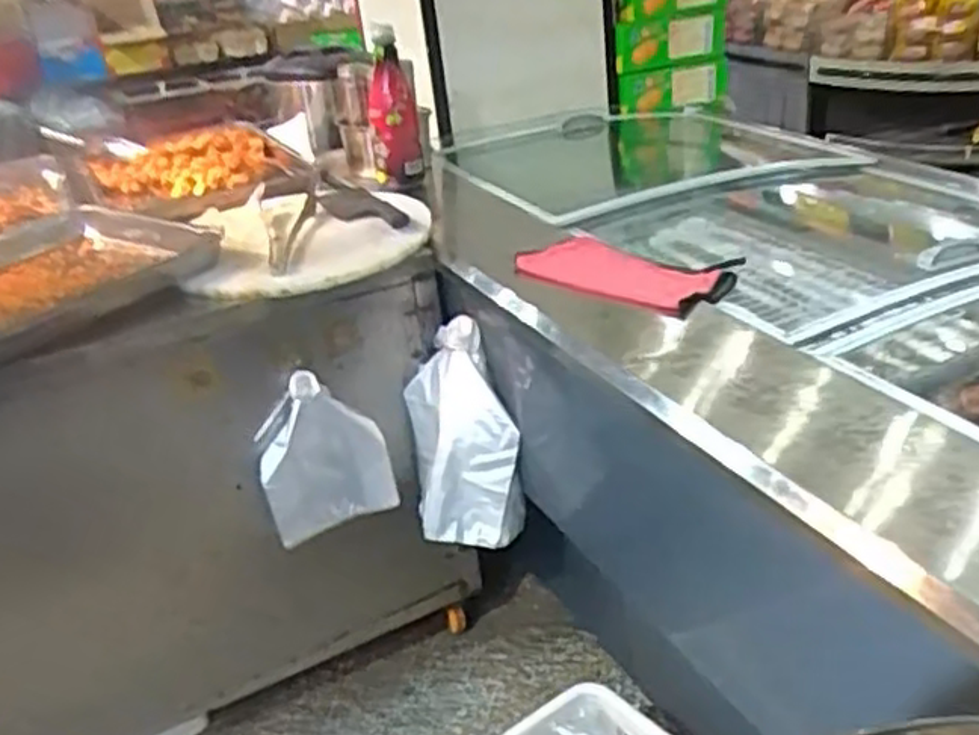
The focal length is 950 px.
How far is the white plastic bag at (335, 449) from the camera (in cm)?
150.0
